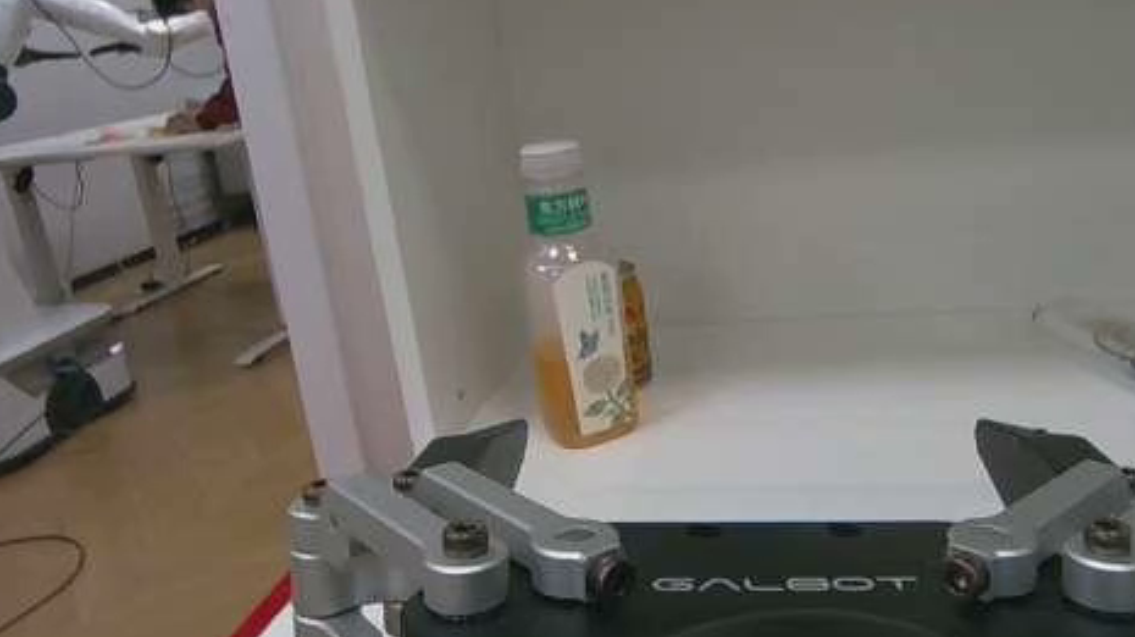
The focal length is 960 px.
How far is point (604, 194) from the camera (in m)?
0.84
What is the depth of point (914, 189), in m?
0.80
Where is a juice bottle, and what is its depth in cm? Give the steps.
Pixel: (572, 277)
Edge pixels: (548, 141), (594, 443)
Apparent span = sqrt((594 - 548)^2 + (443 - 141)^2) = 305 px
Real span: about 20.4 cm
Distance = focal length * real span / apparent span = 960 * 20.4 / 305 = 64.2 cm
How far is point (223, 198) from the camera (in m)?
5.09
